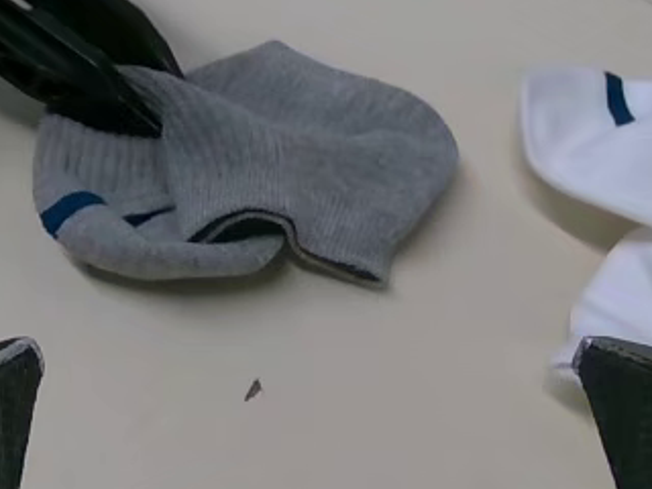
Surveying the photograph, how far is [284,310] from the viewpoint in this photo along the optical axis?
221mm

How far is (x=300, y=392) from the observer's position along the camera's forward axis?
0.206m

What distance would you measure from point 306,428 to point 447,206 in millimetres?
86

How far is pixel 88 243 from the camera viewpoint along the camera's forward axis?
21.9 cm

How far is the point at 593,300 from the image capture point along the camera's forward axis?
0.222 m

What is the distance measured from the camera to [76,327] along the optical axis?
0.214m

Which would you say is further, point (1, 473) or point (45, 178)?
point (45, 178)

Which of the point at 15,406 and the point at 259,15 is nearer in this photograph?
the point at 15,406

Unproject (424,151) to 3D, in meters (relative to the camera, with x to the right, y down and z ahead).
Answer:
(0.030, -0.028, 0.254)

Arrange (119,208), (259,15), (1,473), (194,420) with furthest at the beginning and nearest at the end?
(259,15)
(119,208)
(194,420)
(1,473)

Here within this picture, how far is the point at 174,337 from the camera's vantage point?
0.214m

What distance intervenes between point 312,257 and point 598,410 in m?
0.132

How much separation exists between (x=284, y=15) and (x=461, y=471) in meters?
0.182

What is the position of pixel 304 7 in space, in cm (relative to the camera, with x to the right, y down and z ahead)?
(-0.8, -8.8, 30.4)

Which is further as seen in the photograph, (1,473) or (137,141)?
(137,141)

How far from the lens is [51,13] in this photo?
26.0 cm

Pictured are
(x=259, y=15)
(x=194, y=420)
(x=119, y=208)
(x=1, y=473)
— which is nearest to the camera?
(x=1, y=473)

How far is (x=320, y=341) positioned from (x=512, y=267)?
6.1 centimetres

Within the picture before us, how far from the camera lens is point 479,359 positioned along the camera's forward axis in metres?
0.216

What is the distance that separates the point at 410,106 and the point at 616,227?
73 millimetres

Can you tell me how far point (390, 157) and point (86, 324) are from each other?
0.104 metres

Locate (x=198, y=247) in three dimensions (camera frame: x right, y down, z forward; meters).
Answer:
(-0.035, 0.001, 0.219)

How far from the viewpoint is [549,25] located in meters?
0.305
